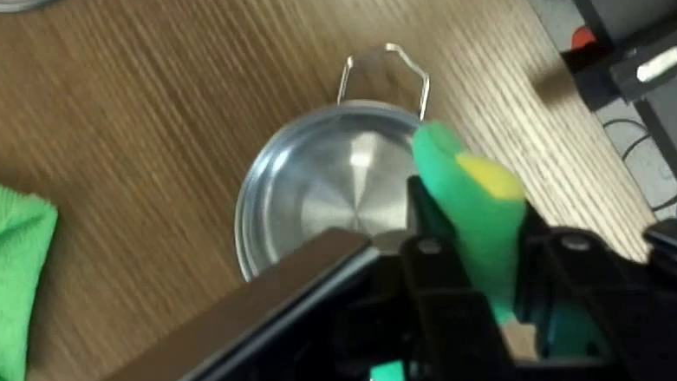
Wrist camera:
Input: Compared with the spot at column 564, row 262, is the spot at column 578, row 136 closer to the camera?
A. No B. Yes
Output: A.
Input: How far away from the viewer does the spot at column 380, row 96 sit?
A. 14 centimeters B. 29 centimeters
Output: B.
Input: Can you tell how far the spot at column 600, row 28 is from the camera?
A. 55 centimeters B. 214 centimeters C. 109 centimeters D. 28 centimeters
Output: D.
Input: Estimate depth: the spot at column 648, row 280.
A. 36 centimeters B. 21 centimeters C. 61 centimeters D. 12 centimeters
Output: D.
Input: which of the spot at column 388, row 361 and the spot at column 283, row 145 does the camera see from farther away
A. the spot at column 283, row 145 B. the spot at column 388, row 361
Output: A.
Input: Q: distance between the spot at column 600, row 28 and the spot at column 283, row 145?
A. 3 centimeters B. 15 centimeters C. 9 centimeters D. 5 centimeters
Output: B.
